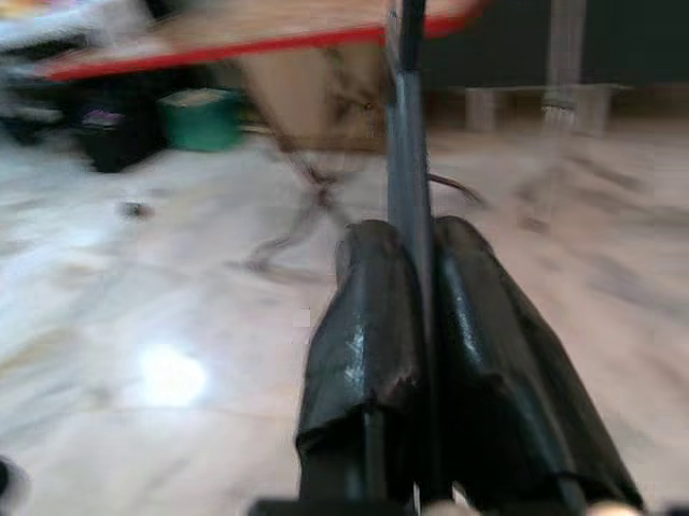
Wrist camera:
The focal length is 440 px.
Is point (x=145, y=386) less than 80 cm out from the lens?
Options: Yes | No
No
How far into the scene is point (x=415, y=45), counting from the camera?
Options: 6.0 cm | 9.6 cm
9.6 cm
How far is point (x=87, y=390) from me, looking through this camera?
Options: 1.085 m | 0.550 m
1.085 m
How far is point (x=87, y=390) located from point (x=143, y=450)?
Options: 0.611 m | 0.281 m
0.281 m
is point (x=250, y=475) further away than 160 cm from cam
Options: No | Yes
No
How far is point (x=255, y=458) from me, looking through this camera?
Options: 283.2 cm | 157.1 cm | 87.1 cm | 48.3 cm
87.1 cm
